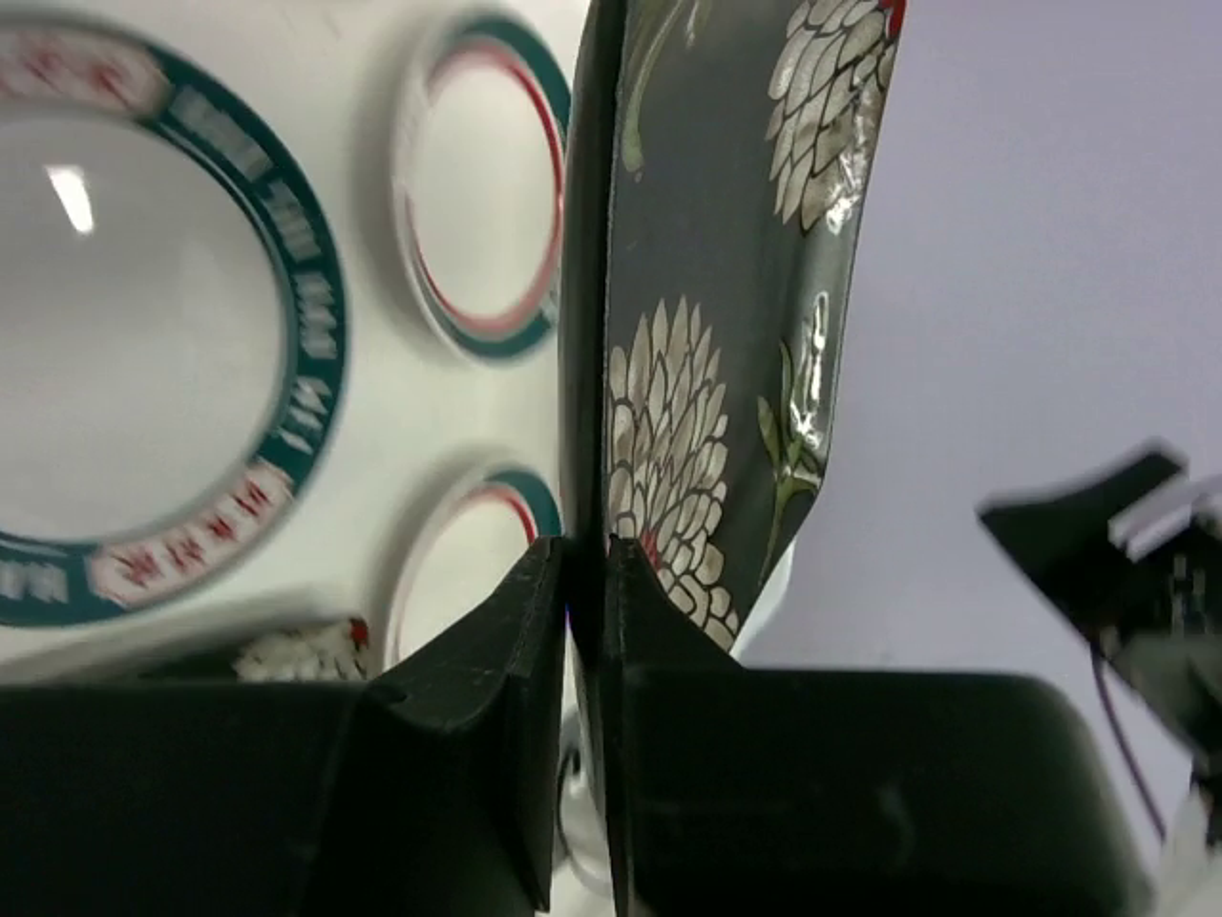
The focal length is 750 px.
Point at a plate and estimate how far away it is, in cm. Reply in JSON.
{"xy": [172, 386], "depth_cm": 28.9}
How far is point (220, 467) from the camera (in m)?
0.315
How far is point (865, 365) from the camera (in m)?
0.819
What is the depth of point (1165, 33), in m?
0.670
